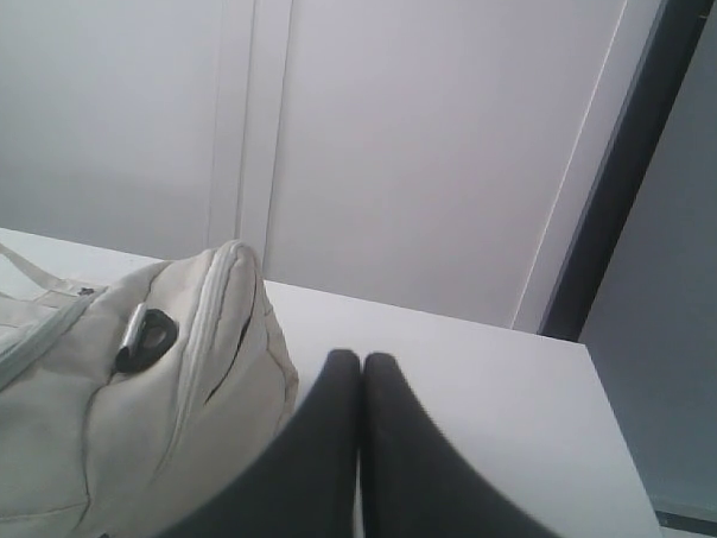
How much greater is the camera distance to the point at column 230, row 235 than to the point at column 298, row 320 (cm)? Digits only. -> 45.9
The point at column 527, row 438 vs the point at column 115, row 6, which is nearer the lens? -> point at column 527, row 438
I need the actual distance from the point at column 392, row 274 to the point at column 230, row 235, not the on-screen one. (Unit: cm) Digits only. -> 33.6
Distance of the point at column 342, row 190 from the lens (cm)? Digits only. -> 110.8
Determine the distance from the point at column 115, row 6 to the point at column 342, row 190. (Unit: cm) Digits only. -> 49.9
